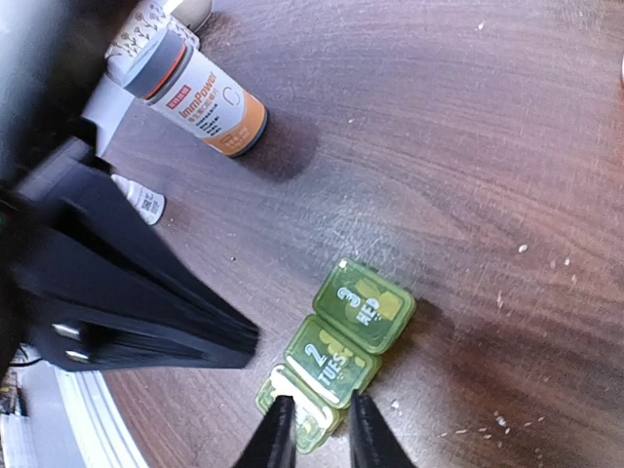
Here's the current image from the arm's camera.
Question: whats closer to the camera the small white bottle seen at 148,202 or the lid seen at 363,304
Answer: lid

